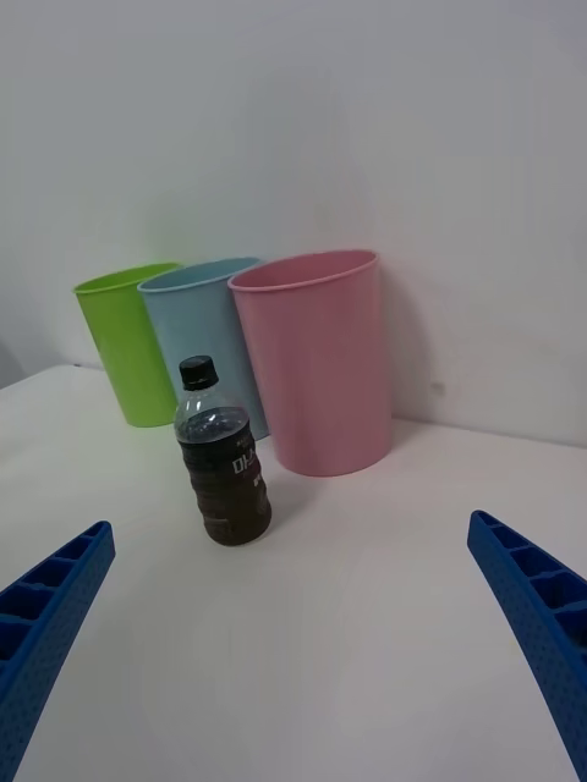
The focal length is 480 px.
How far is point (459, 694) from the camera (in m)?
0.30
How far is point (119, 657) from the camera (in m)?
0.37
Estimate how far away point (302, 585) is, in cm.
40.6
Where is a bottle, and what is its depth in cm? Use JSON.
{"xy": [217, 444], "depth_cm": 41.7}
